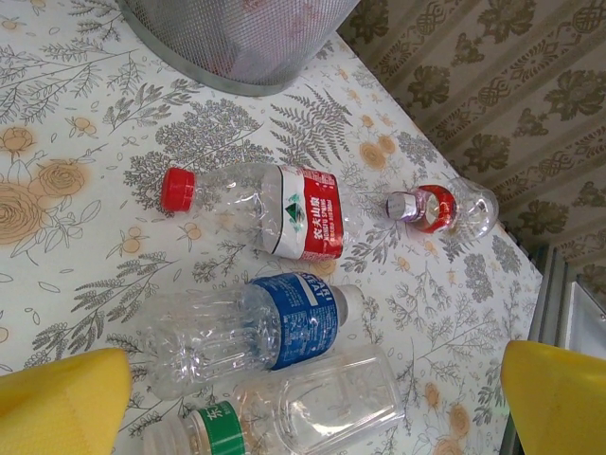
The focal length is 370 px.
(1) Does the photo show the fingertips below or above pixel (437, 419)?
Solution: above
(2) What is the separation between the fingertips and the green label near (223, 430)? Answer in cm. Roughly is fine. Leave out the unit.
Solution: 14
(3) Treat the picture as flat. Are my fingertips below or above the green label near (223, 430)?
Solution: above
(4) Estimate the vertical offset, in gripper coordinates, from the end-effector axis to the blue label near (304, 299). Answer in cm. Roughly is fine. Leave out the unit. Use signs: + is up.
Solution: -8
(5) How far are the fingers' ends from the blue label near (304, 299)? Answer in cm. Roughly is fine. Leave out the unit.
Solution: 15
